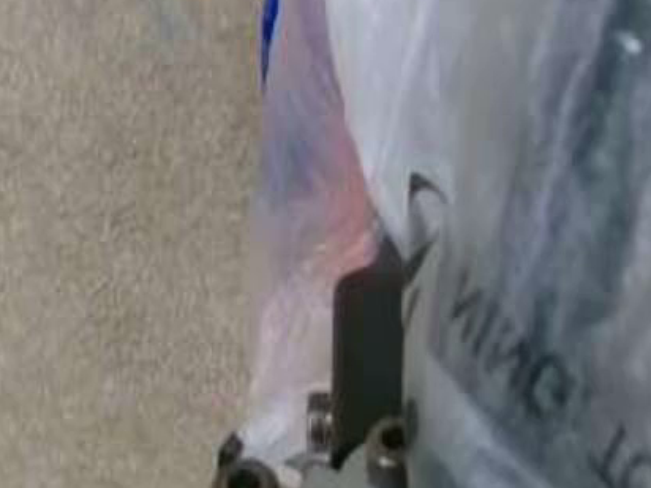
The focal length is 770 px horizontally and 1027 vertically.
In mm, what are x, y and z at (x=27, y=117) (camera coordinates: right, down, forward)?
(-145, -46, 385)

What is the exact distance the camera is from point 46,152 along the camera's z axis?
1.270 feet

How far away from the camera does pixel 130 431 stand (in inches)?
15.84

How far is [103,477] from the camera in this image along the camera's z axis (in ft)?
1.315

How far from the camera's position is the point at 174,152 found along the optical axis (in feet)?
1.308

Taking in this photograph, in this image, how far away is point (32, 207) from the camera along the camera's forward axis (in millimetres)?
387

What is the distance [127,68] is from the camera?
0.392 meters

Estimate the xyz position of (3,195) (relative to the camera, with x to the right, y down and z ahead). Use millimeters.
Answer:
(-157, -18, 385)

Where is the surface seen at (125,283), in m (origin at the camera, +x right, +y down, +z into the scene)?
(-0.101, 0.015, 0.397)

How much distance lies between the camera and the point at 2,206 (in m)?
0.385

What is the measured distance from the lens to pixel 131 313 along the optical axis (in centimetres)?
39.9

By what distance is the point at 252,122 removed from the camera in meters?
0.406
